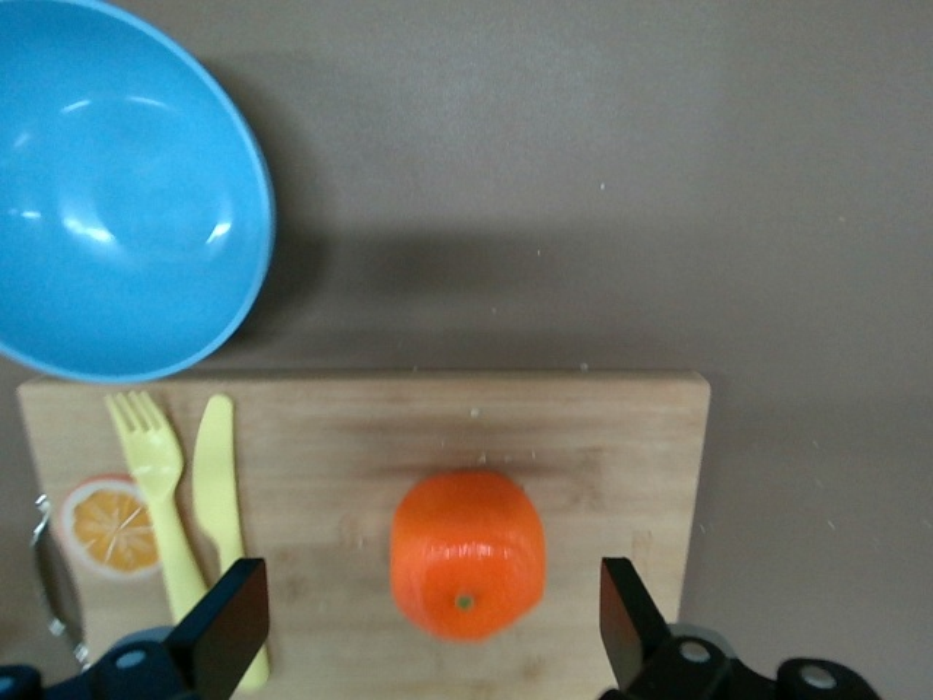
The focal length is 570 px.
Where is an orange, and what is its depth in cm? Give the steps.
Pixel: (468, 533)
Opposite edges: (468, 471), (468, 639)
Span in pixels = 639 - 471 = 168 px
Real span: about 7.3 cm
Distance = focal length * real span / span in pixels = 570 * 7.3 / 168 = 24.8 cm
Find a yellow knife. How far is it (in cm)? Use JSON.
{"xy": [215, 463], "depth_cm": 27.4}
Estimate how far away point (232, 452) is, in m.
0.274
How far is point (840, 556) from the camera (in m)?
0.323
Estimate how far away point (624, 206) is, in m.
0.260
